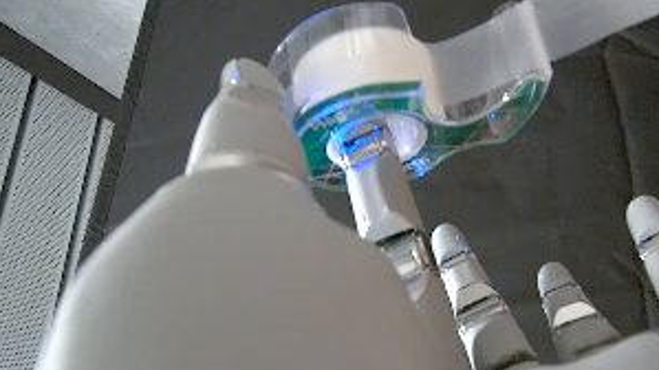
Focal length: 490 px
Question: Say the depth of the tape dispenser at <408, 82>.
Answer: 13.0 cm.

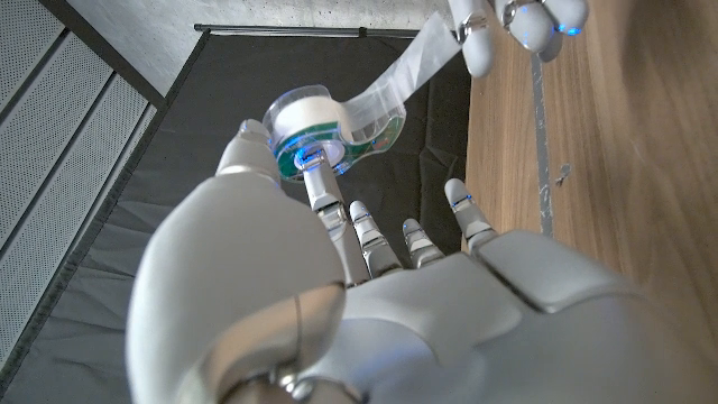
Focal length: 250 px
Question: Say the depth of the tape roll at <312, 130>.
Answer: 12.5 cm.

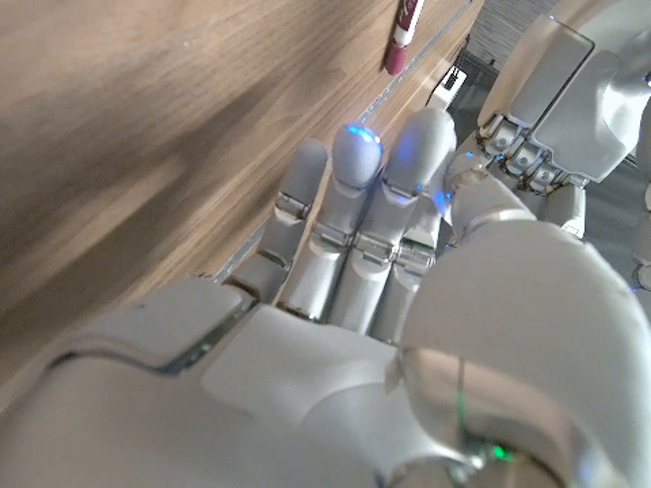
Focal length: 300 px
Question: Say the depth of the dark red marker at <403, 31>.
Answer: 26.8 cm.

